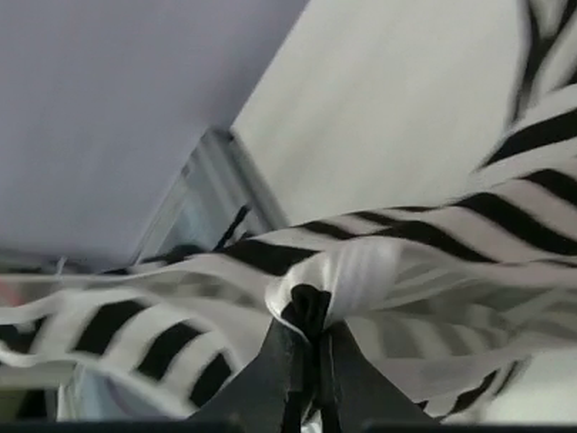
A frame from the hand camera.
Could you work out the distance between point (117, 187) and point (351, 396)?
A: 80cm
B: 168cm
A
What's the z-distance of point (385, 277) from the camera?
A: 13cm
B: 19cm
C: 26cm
A
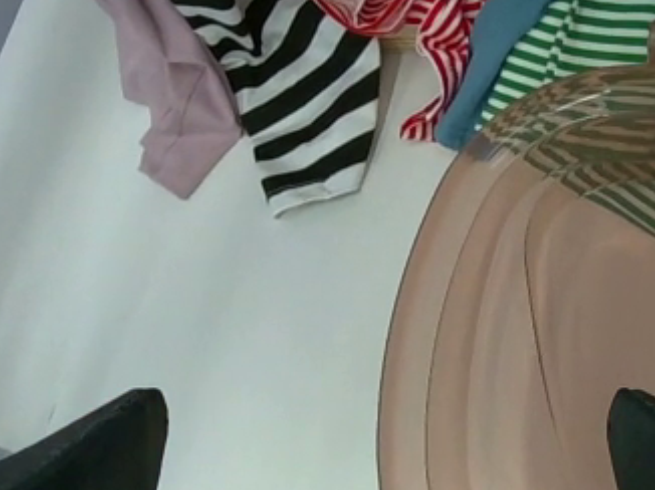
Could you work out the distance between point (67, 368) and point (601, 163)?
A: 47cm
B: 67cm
A
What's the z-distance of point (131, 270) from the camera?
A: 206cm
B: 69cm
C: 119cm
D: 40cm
B
